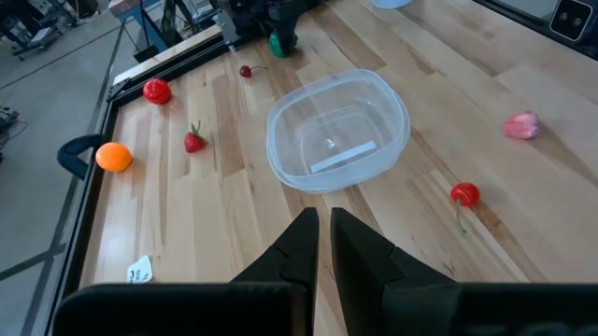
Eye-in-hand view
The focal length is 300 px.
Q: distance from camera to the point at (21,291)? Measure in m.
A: 1.738 m
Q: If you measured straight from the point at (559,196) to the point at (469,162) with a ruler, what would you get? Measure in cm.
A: 8.2 cm
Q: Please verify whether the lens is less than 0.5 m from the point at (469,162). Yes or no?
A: Yes
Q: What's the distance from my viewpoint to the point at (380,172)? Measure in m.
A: 0.352 m
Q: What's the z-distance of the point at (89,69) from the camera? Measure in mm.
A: 3513 mm
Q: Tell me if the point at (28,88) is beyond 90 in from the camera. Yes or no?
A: Yes
